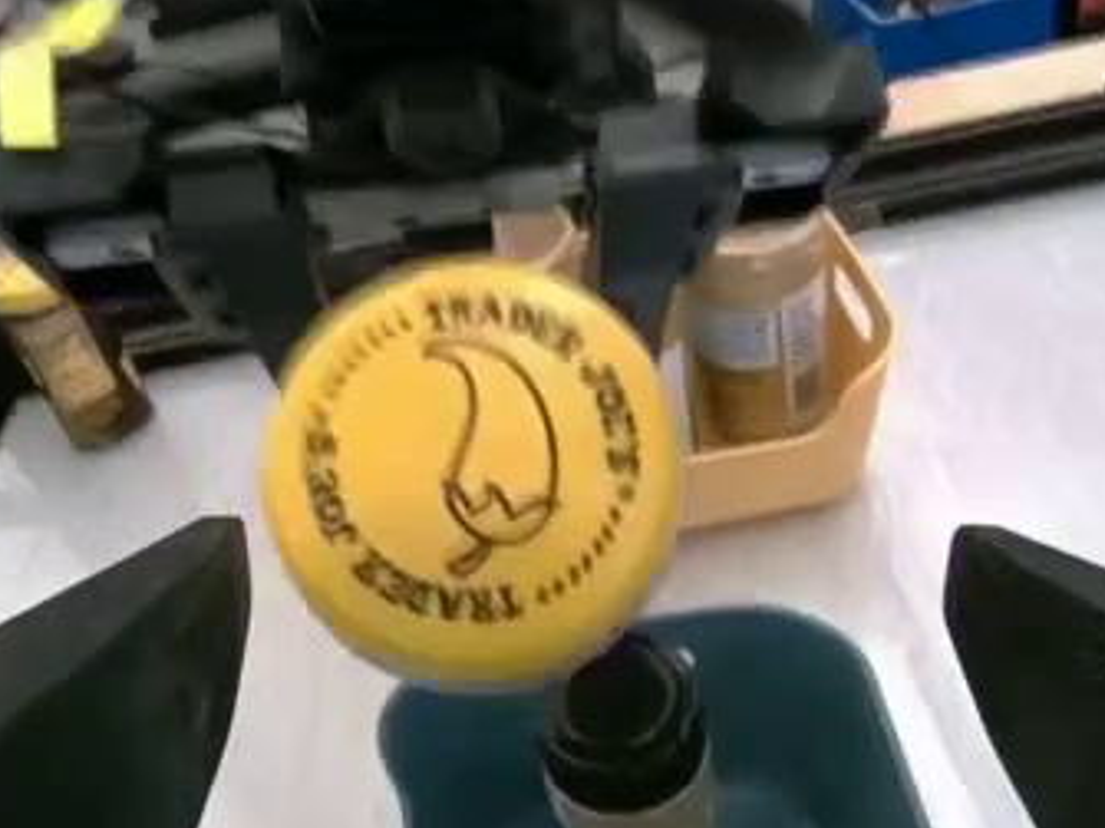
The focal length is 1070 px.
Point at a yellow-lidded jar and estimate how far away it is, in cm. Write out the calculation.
Position in the image: (473, 456)
Opposite edges: (473, 262), (473, 684)
Size in the image = 684 - 262 = 422 px
Actual size ≈ 5.0 cm
Depth = focal length × actual size / size in the image = 1070 × 5.0 / 422 = 12.7 cm
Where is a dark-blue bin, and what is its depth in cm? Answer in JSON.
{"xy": [1001, 24], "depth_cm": 257.6}
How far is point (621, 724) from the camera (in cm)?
27.3
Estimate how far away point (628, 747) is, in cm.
27.0
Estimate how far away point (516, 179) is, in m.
0.229
